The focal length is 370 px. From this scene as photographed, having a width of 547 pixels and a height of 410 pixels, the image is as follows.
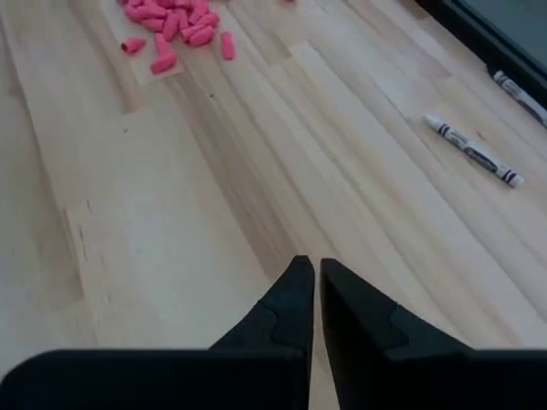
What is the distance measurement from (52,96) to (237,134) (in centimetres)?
16.8

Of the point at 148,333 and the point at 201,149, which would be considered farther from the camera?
the point at 201,149

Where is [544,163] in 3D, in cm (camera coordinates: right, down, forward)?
(21.3, -3.3, 28.5)

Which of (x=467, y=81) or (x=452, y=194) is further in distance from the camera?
(x=467, y=81)

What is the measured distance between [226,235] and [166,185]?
0.063 metres

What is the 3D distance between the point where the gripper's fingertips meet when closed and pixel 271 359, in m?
0.075

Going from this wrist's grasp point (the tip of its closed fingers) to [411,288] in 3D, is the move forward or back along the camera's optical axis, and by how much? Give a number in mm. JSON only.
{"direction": "forward", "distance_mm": 131}

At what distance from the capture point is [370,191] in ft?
0.904

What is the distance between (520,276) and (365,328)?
0.767 ft

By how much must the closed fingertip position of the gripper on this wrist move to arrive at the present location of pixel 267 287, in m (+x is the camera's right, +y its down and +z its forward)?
(-0.018, 0.034, 0.134)

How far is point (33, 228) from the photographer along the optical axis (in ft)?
0.872

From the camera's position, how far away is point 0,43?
1.181 feet

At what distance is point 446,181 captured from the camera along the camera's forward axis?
10.97 inches

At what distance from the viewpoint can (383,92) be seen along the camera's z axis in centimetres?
32.3

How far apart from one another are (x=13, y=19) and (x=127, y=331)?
0.345 m

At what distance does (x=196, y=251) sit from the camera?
0.838 feet

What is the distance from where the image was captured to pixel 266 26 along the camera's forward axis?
367 millimetres

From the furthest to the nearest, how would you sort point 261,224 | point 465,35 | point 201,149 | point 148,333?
point 465,35
point 201,149
point 261,224
point 148,333

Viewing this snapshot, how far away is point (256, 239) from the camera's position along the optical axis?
25.9 cm

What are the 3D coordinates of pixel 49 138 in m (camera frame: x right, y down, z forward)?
(-0.181, -0.054, 0.305)

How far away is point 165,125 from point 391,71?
0.205 metres

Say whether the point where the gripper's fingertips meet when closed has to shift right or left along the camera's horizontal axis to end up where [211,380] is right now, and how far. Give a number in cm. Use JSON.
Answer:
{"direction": "left", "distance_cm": 2.0}

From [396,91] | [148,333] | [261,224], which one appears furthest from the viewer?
[396,91]

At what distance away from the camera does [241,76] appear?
33.5 centimetres

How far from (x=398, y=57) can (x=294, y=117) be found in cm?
12.3

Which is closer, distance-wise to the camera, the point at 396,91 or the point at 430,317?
the point at 430,317

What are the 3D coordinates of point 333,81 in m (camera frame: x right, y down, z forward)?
(0.053, -0.110, 0.330)
